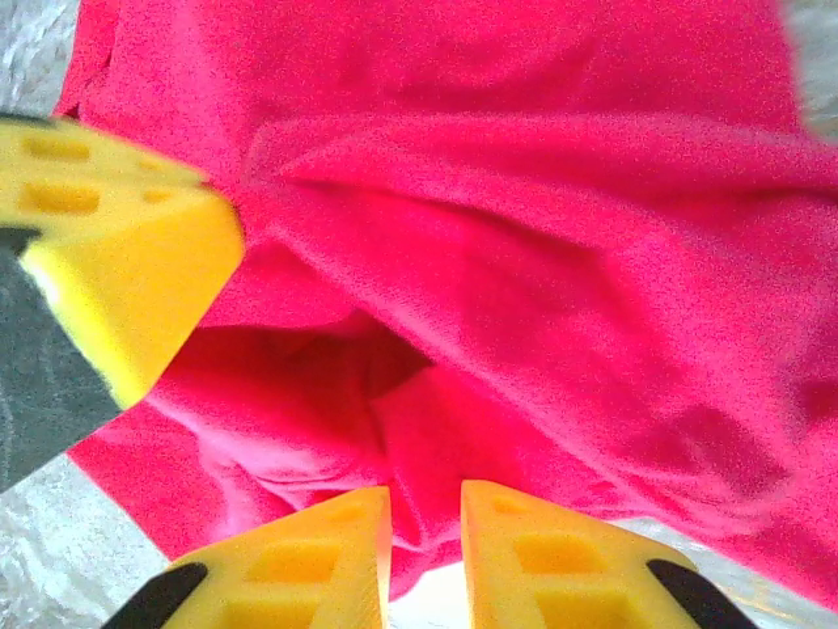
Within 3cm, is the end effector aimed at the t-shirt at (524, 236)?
no
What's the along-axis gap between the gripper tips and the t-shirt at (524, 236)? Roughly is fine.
The t-shirt at (524, 236) is 3cm ahead.
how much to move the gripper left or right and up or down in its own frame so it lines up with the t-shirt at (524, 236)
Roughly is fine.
Move 2cm to the right and 4cm up.
